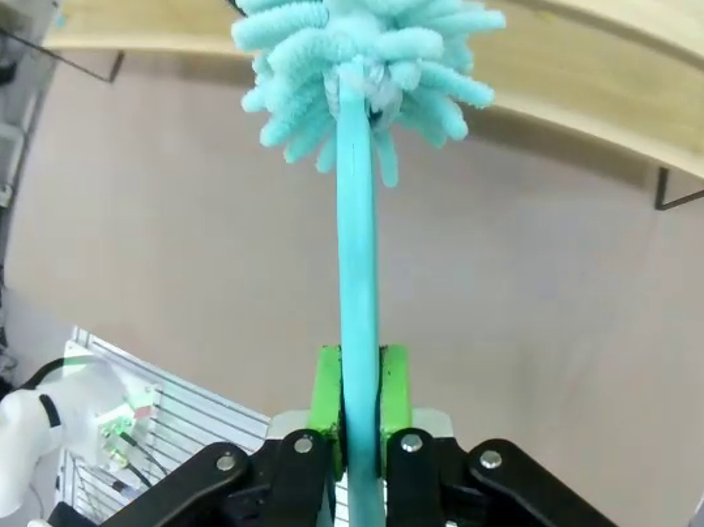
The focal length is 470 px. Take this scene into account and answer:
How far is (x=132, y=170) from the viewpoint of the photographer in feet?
2.105

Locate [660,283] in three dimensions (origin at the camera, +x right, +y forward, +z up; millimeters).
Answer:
(369, 482, -24)

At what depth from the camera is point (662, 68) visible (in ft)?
1.109

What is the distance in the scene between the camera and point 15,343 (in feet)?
5.950

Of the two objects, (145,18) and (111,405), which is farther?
(111,405)

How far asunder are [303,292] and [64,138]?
0.502 meters

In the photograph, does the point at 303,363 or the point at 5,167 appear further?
the point at 5,167

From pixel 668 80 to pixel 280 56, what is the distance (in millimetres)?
390

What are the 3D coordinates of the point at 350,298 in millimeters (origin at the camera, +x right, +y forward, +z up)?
(0, 120, -9)

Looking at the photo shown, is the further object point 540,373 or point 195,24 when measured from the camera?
point 540,373

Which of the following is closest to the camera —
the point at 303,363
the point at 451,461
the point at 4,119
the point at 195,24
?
the point at 451,461

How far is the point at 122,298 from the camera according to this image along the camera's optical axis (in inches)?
25.35

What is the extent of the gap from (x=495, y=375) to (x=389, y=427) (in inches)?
17.86

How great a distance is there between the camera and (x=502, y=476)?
0.091 metres

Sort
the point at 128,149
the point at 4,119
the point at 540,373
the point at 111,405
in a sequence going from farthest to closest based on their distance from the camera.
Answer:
the point at 4,119, the point at 111,405, the point at 128,149, the point at 540,373

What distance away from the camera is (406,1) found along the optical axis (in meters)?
0.117

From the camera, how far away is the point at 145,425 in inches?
30.79

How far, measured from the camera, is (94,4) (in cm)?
47.8

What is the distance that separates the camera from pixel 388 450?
10.4 cm

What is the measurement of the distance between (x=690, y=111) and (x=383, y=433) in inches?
16.21

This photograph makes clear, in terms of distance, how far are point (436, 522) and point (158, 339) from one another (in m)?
0.623

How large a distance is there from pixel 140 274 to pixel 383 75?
607 mm

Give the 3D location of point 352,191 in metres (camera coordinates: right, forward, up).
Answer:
(0.000, 0.120, 0.019)
